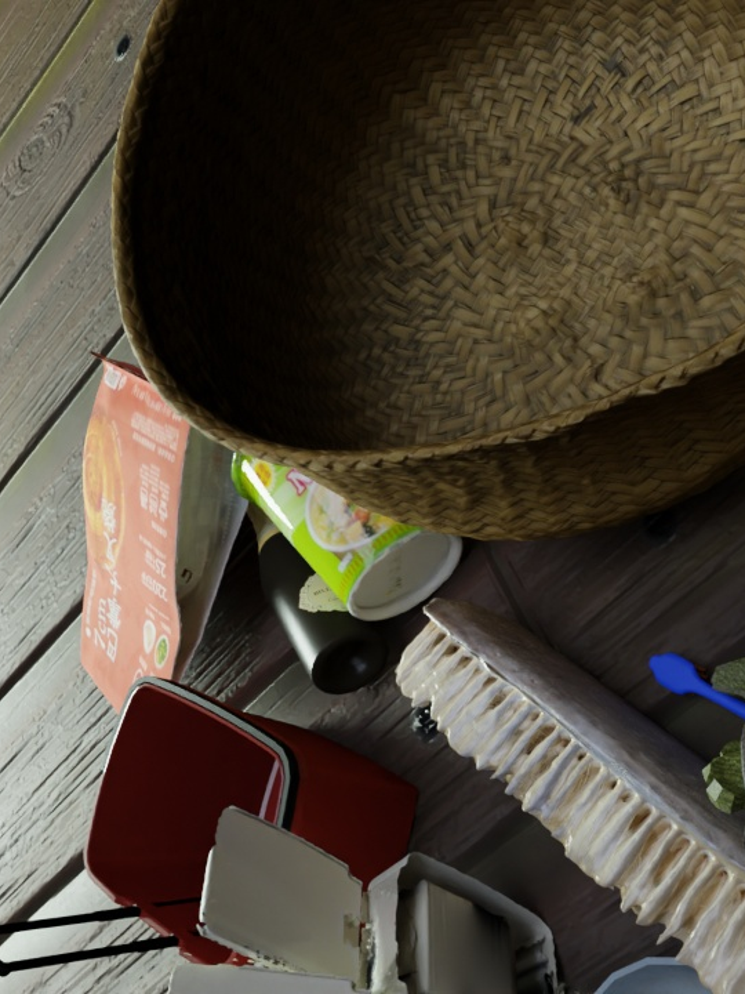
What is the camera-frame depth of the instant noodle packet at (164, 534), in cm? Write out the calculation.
Edges: (119, 362), (119, 710)
True span parallel to the image plane: about 22.0 cm
Span in the image = 710 - 362 = 348 px
Focal length: about 1270 px
Distance from the camera = focal length * true span / span in the image = 1270 * 22.0 / 348 = 80.3 cm
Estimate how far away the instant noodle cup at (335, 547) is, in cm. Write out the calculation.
Edges: (231, 473), (457, 566)
True span parallel to the image plane: about 13.2 cm
Span in the image = sqrt((457 - 231)^2 + (566 - 473)^2) = 244 px
Distance from the camera = focal length * true span / span in the image = 1270 * 13.2 / 244 = 68.7 cm
